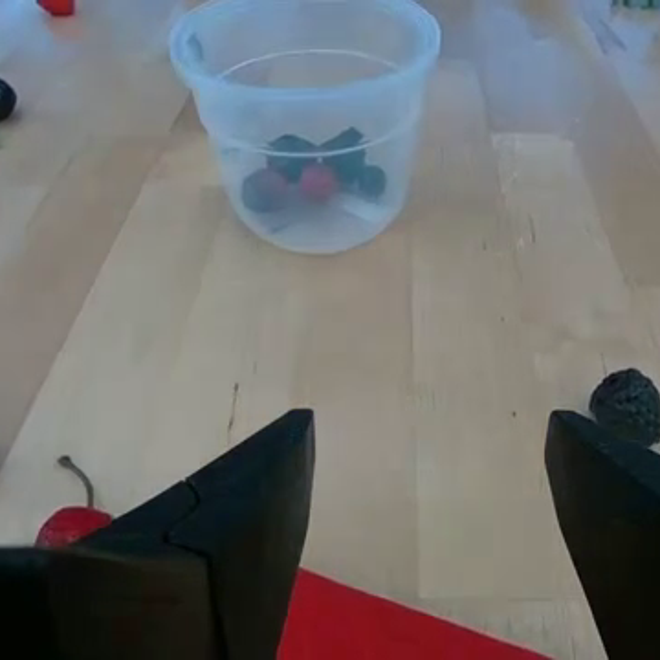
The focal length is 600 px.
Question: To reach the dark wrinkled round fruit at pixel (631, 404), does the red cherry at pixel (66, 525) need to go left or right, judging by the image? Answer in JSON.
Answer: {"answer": "right"}

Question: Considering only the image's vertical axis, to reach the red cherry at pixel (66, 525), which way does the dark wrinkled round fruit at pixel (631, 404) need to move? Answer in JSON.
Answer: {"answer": "down"}

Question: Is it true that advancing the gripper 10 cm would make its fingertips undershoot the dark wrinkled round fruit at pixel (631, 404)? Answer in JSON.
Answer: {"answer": false}

